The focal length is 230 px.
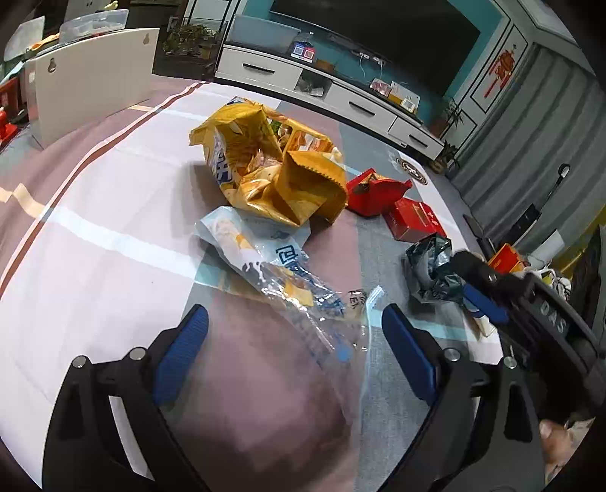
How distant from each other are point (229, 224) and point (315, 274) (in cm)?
7.7

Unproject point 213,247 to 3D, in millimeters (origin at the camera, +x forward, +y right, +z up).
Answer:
(156, -57, -3)

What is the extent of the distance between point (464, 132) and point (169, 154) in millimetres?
2812

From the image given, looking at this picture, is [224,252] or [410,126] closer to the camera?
[224,252]

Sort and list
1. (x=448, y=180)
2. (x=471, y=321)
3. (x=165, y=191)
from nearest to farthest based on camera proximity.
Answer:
(x=165, y=191) → (x=471, y=321) → (x=448, y=180)

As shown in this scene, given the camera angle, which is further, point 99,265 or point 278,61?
point 278,61

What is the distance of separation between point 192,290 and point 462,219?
7.106 feet

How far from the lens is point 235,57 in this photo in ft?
4.020

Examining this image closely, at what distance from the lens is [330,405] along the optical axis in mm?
117

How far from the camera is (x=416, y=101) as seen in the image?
5.438ft

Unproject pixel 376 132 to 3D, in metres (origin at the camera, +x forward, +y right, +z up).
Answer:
(1.709, 0.689, 0.925)

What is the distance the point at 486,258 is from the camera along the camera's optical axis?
136.9 cm

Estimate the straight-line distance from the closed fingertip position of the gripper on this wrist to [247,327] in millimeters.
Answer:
32

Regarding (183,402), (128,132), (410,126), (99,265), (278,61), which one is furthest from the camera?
(410,126)

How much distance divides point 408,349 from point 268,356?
0.080m

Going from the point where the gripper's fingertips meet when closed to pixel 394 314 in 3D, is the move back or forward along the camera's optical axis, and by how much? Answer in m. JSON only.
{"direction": "back", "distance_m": 0.031}

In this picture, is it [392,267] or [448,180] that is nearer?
[392,267]

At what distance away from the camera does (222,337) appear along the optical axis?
0.400 ft

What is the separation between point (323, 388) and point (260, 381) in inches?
1.57

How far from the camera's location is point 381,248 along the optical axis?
22.4 cm

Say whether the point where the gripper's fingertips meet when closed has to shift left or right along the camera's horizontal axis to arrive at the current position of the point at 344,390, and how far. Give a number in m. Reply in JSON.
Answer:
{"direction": "right", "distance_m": 0.033}

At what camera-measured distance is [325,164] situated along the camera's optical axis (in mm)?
118

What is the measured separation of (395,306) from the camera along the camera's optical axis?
0.347ft

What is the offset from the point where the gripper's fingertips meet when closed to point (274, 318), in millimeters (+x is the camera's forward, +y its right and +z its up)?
(12, -12, -13)

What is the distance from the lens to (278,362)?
0.125 metres

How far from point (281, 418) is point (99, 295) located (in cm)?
13.0

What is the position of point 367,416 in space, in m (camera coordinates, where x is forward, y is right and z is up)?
(0.117, 0.049, -0.115)
